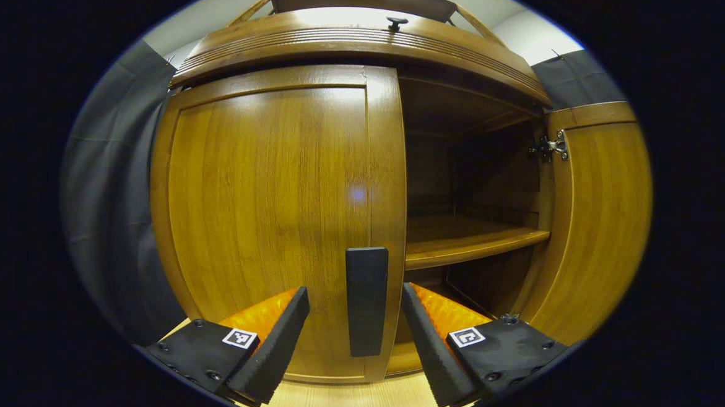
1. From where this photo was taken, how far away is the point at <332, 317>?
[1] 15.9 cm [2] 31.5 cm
[1] 15.9 cm
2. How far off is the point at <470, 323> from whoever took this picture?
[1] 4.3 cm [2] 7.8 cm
[2] 7.8 cm
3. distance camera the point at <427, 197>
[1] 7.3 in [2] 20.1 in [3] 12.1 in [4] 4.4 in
[2] 20.1 in
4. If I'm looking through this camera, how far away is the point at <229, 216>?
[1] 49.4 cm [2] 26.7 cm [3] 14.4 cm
[3] 14.4 cm
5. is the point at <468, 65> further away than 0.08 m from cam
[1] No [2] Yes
[2] Yes
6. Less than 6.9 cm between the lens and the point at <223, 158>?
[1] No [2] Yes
[1] No
